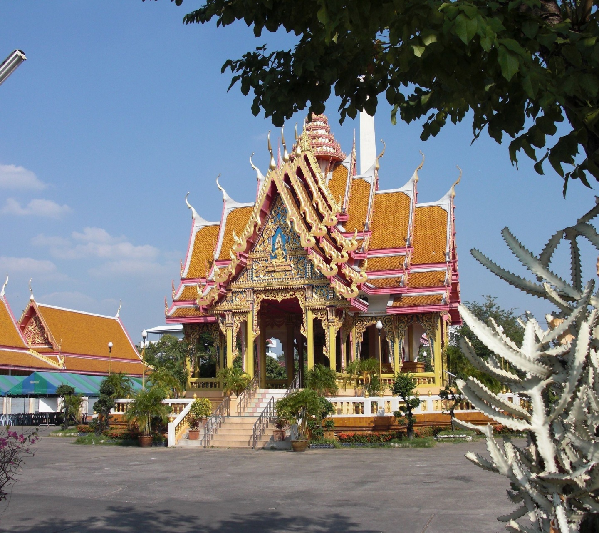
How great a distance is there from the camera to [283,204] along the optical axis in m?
21.5

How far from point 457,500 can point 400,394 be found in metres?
9.04

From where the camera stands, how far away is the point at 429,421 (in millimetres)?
18734

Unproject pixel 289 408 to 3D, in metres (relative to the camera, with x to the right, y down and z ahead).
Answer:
(-0.25, 3.41, 17.36)

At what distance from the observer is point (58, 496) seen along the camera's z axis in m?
9.84

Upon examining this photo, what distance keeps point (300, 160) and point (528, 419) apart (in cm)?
1967

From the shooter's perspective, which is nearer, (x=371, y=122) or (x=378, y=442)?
(x=378, y=442)

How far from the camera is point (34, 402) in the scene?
41250 millimetres

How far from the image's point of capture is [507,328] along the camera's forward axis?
53.2 m

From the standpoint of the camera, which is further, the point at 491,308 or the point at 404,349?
the point at 491,308

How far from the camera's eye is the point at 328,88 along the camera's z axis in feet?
18.0

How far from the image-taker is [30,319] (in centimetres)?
4078

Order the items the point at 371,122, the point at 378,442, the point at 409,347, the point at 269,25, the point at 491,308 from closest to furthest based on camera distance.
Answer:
the point at 269,25 < the point at 378,442 < the point at 409,347 < the point at 371,122 < the point at 491,308

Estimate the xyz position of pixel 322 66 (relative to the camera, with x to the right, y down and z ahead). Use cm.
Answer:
(17, -149, 537)

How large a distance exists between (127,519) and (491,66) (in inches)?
256

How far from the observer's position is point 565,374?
11.9 feet

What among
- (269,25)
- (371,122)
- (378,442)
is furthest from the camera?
(371,122)

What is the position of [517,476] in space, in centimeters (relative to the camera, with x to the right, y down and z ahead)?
(107, 103, 352)

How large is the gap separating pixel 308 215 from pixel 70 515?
1368cm

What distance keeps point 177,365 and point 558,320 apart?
42.3m

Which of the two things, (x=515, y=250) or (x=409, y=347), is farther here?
(x=409, y=347)

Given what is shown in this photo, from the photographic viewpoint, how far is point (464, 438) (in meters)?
17.9

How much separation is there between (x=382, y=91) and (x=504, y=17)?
1471 millimetres
